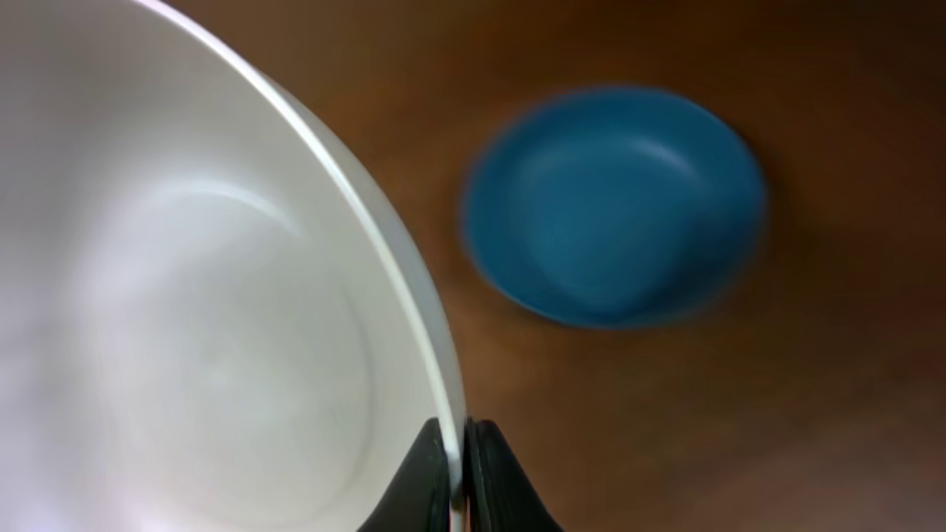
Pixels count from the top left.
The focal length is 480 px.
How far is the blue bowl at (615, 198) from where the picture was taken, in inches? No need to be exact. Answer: 15 inches
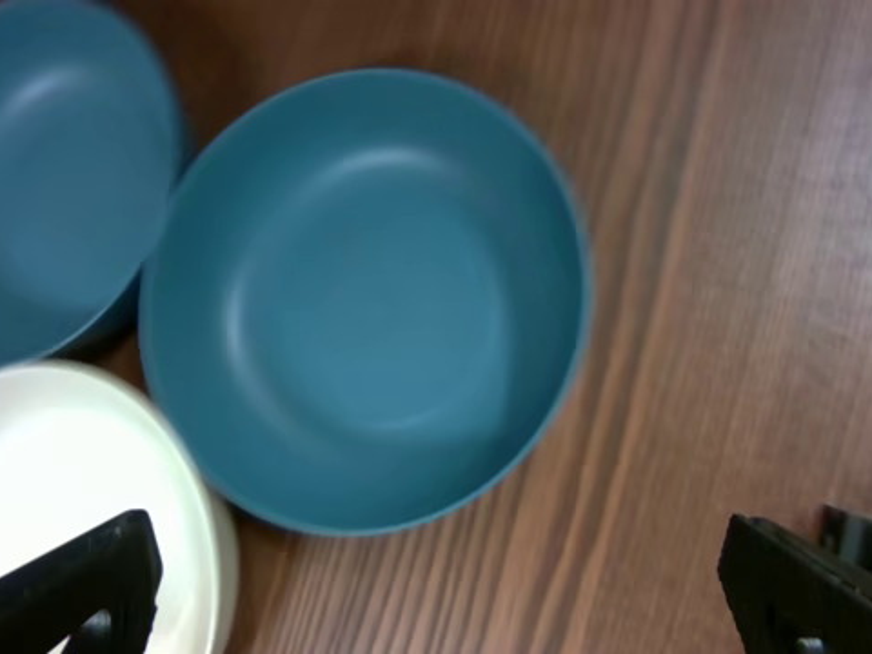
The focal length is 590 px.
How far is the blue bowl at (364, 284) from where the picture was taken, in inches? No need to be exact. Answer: 12 inches
